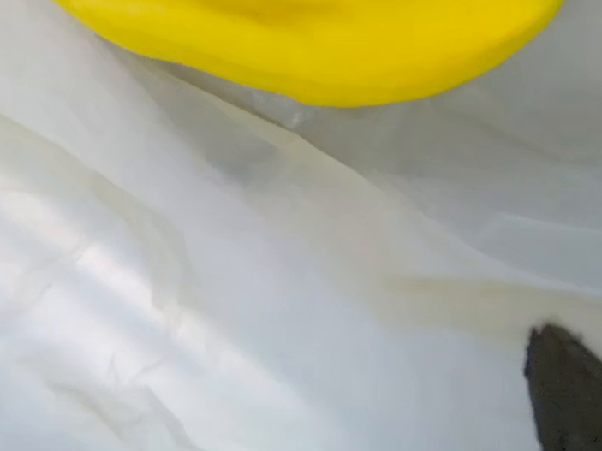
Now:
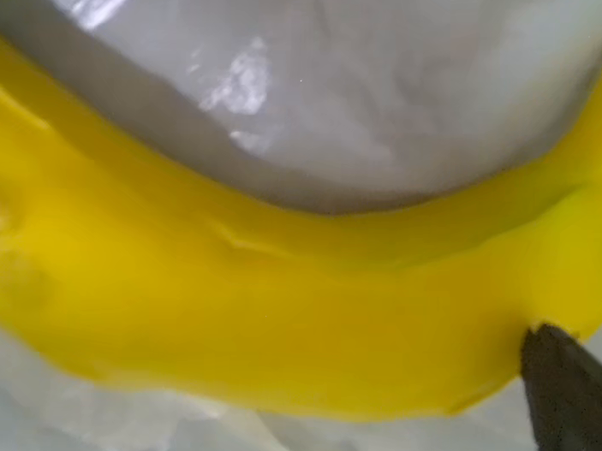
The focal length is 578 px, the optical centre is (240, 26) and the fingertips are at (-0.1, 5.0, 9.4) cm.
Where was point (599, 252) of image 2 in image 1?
out of view
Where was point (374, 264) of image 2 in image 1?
out of view
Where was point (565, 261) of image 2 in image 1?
out of view
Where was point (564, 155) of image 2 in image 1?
out of view
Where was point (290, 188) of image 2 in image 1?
out of view
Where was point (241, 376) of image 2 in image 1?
[219, 46]
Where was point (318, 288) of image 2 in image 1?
out of view
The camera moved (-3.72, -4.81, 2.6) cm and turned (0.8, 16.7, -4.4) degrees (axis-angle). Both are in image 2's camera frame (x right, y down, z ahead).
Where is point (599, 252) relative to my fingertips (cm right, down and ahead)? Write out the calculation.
Match in image 1: out of view, so can't triangulate
Depth: about 10.8 cm
Right of the camera: about 6.7 cm
Down from the camera: about 4.0 cm
From the fingertips = (right, down, depth) - fingertips = (6.7, 4.0, 10.8) - (-0.1, 5.0, 9.4) = (6.8, -1.0, 1.4) cm
Between the fingers? no
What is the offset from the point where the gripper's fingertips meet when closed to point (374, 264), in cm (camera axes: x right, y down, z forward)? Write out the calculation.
Match in image 1: out of view, so can't triangulate
Depth: about 10.1 cm
Right of the camera: about 2.3 cm
Down from the camera: about 3.9 cm
From the fingertips = (right, down, depth) - fingertips = (2.3, 3.9, 10.1) - (-0.1, 5.0, 9.4) = (2.4, -1.1, 0.7) cm
Between the fingers? maybe
